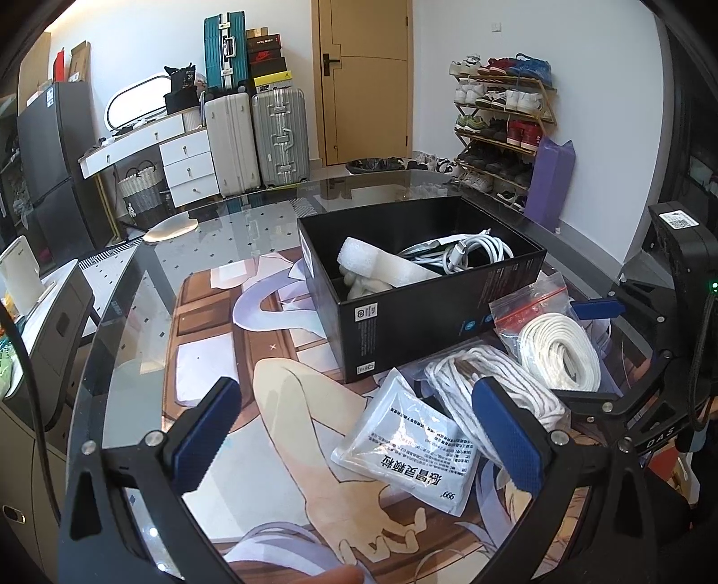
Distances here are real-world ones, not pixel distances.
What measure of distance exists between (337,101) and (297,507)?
8.306ft

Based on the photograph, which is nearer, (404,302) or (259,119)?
(404,302)

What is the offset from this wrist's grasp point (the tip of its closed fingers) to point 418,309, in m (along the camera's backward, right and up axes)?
(-0.032, 0.036, 0.028)

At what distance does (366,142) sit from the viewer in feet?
7.404

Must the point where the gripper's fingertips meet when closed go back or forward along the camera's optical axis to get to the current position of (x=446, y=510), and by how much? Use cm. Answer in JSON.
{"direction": "back", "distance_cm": 2.0}

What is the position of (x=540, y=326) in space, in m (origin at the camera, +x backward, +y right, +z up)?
(-0.165, 0.130, -0.020)

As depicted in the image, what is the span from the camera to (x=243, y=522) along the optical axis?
10.8 cm

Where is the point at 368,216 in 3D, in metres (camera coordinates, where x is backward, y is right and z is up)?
(-0.240, 0.010, 0.074)

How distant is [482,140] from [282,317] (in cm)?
173.2

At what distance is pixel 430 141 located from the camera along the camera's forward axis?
217.0 cm

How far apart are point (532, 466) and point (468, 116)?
2001 mm

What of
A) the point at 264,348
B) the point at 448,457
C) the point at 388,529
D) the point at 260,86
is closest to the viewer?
the point at 388,529

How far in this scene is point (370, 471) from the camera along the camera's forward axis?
0.137m

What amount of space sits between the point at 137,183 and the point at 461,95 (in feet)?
7.246

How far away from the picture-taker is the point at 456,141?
1.893 metres

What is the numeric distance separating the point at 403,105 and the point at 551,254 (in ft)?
8.173

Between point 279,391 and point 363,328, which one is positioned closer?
point 363,328

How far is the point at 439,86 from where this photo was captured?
5.712ft

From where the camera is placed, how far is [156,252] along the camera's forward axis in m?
0.369

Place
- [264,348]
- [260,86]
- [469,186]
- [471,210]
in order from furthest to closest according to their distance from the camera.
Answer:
[260,86], [469,186], [471,210], [264,348]

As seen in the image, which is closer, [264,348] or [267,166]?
[264,348]

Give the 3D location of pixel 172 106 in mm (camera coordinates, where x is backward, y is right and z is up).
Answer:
(-1128, -1176, 1223)

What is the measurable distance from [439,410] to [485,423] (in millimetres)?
81

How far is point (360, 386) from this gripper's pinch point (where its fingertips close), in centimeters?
6.0

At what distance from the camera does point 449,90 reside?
65.81 inches

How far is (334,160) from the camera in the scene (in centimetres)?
226.8

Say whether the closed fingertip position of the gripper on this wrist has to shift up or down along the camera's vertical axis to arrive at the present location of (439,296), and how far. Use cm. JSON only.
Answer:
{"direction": "up", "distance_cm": 3.6}
